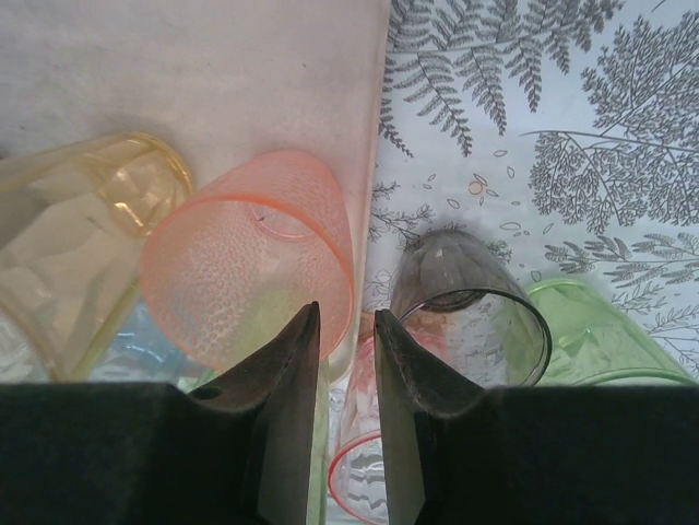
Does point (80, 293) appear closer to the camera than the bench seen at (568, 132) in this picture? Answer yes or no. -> Yes.
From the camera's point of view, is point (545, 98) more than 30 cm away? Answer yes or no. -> No.
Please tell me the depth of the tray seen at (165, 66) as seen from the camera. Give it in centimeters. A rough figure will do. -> Approximately 21 cm.
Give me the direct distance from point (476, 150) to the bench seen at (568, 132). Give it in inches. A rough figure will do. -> 2 in or so.
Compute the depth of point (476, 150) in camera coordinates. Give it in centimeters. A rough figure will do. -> It's about 22 cm away.
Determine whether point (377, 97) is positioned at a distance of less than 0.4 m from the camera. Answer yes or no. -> Yes.
